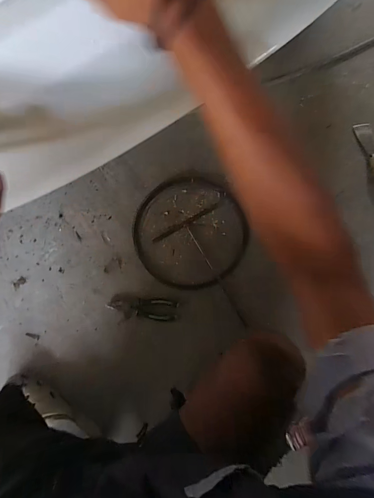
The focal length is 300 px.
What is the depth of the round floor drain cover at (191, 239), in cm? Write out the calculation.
Opposite edges: (132, 232), (249, 232)
True span ≈ 30.2 cm
Apparent span = 249 − 132 = 117 px
Depth = focal length × true span ÷ apparent span = 300 × 30.2 ÷ 117 = 77.4 cm
